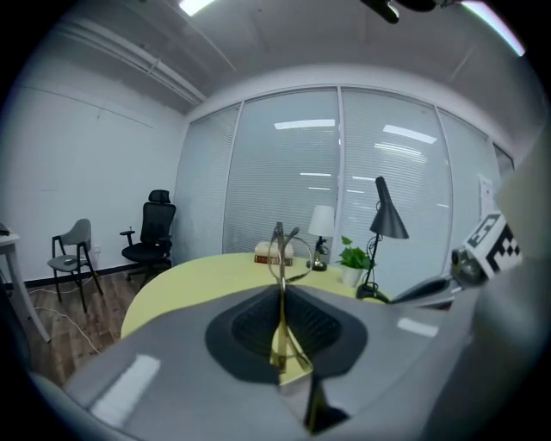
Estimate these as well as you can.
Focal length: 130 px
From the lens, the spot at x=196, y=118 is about 62.0 inches away.
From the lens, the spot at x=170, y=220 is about 57.4 inches away.
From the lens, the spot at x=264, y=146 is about 46.3 inches away.
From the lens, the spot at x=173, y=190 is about 67.6 inches away.
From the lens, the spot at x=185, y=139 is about 65.6 inches away.
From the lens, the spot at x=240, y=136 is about 50.3 inches away.
